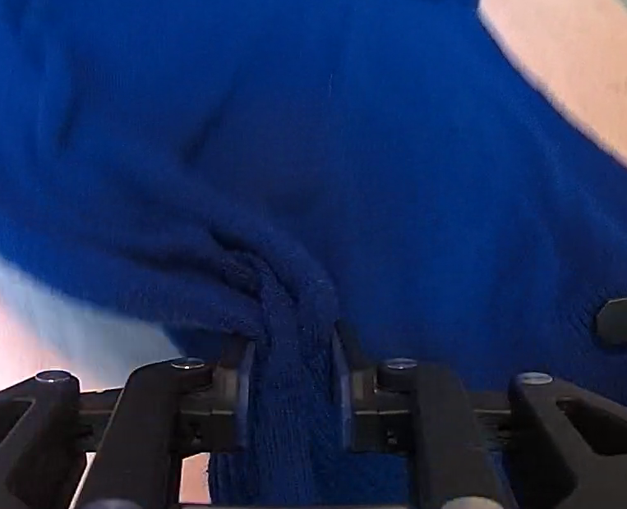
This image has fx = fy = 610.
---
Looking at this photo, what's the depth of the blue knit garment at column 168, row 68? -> roughly 236 millimeters
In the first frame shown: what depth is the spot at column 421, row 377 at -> roughly 98 millimeters
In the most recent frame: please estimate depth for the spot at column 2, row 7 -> roughly 221 millimeters
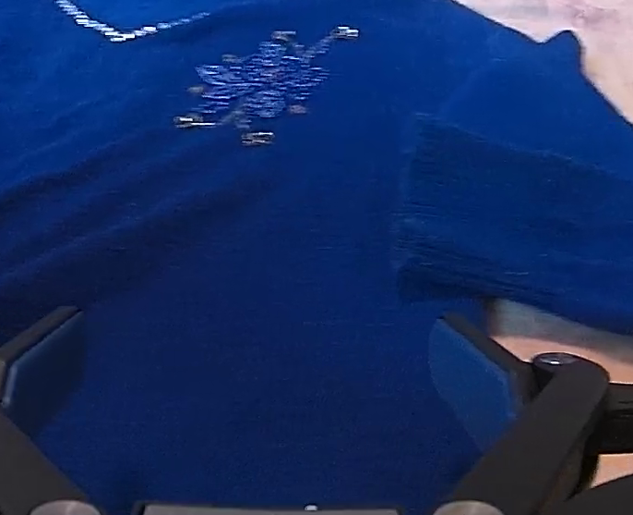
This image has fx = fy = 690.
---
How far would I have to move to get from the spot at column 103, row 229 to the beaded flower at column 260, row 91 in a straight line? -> roughly 119 millimeters
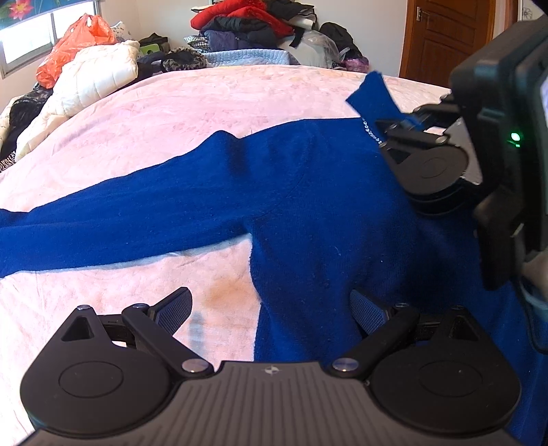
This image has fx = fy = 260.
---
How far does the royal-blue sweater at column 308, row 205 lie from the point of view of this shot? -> roughly 214 millimeters
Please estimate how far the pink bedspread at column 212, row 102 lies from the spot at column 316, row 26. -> roughly 2008 millimeters
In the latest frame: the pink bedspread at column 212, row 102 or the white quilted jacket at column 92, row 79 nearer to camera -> the pink bedspread
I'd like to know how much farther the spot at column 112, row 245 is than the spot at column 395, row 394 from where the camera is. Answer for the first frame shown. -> roughly 83 millimeters
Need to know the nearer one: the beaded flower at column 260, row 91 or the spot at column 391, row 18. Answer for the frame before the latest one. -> the beaded flower at column 260, row 91
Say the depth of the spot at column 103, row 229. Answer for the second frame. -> roughly 238 millimeters
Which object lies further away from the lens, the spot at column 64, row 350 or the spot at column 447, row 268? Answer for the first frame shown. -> the spot at column 447, row 268
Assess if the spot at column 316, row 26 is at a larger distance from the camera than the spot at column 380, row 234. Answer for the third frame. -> yes
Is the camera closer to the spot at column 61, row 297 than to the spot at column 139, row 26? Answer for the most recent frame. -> yes
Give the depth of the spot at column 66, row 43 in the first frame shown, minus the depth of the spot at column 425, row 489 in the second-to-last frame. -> 43 millimeters
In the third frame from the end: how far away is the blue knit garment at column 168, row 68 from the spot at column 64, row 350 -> roughly 124 millimeters
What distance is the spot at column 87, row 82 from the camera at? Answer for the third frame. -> roughly 496 millimeters
